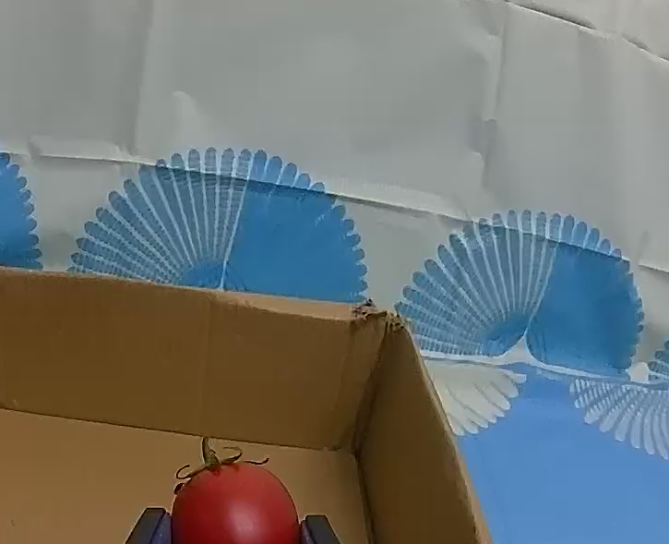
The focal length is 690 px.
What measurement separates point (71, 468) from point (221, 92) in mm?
359

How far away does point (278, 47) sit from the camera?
0.600 meters

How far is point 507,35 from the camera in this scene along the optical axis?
0.625 meters

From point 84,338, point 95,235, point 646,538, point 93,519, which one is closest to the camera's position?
point 93,519

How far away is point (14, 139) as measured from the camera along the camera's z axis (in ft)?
1.895

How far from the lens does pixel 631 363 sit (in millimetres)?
684

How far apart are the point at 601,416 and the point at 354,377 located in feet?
1.020

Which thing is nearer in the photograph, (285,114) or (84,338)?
(84,338)

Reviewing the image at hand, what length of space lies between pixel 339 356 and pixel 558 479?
0.725 ft

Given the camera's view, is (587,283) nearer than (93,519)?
No

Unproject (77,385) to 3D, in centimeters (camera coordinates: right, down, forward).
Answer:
(-16.1, 7.0, 40.9)

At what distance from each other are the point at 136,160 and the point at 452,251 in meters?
0.302

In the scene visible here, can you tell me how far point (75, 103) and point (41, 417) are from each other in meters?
0.303

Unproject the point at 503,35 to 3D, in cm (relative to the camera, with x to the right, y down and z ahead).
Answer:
(16.6, -22.8, 62.5)

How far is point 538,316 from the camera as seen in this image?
66.4 centimetres

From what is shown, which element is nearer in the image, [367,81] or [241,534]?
[241,534]

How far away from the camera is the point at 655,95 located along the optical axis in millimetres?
649

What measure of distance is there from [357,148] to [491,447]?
286 millimetres

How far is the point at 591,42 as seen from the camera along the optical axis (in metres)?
0.636

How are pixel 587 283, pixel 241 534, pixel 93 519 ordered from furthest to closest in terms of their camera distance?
1. pixel 587 283
2. pixel 93 519
3. pixel 241 534

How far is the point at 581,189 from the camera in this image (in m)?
0.651

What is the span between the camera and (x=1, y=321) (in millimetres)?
389

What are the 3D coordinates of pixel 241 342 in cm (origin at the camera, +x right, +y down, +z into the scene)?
(-5.4, 4.1, 39.9)
